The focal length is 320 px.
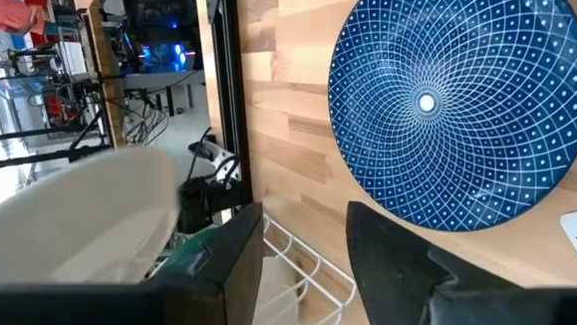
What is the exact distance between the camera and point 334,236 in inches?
17.46

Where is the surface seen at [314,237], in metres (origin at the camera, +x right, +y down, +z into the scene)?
(0.039, 0.113, 0.489)

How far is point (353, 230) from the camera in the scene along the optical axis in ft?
0.34

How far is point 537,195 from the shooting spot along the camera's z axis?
8.22 inches

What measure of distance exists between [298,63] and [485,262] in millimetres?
300

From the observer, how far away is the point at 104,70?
1.76 m

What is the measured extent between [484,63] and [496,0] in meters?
0.04

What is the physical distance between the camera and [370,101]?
0.32 metres

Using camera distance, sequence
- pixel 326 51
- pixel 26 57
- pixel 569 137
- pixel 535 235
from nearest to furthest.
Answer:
pixel 569 137, pixel 535 235, pixel 326 51, pixel 26 57

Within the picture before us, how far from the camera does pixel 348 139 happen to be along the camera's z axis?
0.35 meters

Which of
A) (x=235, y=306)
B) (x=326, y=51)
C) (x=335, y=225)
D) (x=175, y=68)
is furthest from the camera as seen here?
(x=175, y=68)

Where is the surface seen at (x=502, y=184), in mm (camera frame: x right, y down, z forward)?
(149, 16, 229)

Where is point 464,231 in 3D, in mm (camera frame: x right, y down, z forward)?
(150, 59, 280)

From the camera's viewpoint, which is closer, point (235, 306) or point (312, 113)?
point (235, 306)

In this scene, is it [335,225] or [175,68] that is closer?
[335,225]

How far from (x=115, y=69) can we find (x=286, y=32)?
174.0 cm

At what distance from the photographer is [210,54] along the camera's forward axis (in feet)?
2.15

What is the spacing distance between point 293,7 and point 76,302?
0.43 m

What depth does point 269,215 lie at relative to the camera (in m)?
0.60

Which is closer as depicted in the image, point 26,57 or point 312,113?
point 312,113

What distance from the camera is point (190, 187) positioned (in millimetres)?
580

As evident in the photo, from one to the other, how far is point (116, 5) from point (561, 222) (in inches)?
105.01

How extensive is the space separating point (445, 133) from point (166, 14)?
8.382ft
